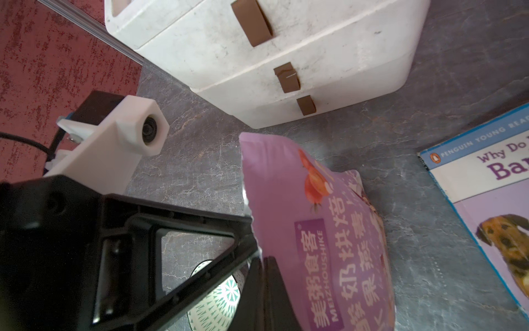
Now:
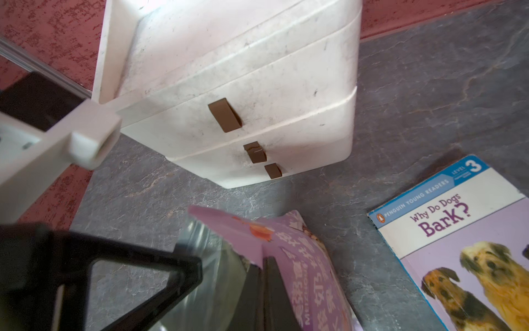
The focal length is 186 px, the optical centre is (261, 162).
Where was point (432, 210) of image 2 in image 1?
[513, 148]
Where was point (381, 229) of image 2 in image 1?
[434, 170]
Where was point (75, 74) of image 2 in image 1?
[98, 12]
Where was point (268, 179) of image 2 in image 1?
[300, 116]
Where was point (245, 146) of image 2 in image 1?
[276, 70]
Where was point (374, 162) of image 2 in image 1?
[437, 91]
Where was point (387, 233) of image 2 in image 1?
[441, 175]
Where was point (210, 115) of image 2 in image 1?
[234, 21]
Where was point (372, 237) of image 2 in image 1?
[420, 180]
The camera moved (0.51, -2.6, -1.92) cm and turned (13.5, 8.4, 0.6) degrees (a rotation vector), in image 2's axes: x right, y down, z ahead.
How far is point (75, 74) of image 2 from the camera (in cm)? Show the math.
Match in image 1: (98, 12)
Lens distortion: small, but non-square pixels can throw off triangulation
Estimated depth ≈ 59.5 cm
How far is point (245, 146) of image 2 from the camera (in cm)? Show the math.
Match in image 1: (276, 70)
Lens distortion: small, but non-square pixels can throw off triangulation
Estimated depth ≈ 24.7 cm
